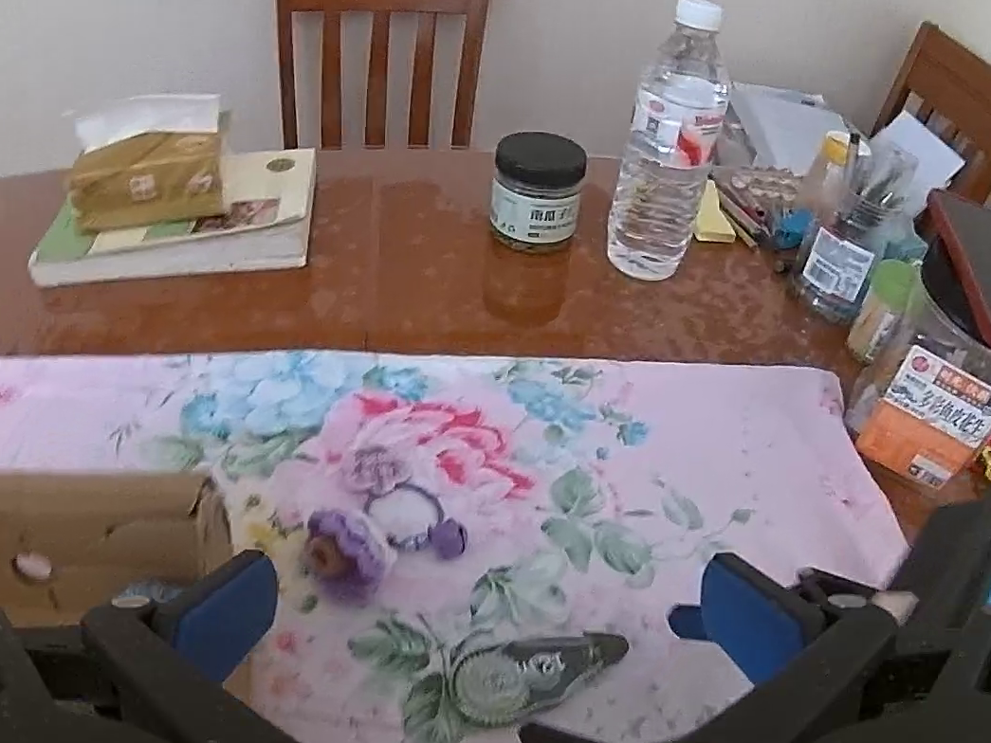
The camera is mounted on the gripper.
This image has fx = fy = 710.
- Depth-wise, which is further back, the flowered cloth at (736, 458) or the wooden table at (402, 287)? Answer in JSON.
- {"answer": "wooden table"}
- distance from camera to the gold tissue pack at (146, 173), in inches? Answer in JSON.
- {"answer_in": 19.0}
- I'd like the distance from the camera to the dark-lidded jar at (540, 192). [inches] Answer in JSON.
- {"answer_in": 20.5}
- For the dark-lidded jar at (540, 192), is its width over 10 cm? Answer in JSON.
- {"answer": false}
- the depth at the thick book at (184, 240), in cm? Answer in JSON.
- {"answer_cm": 49.3}
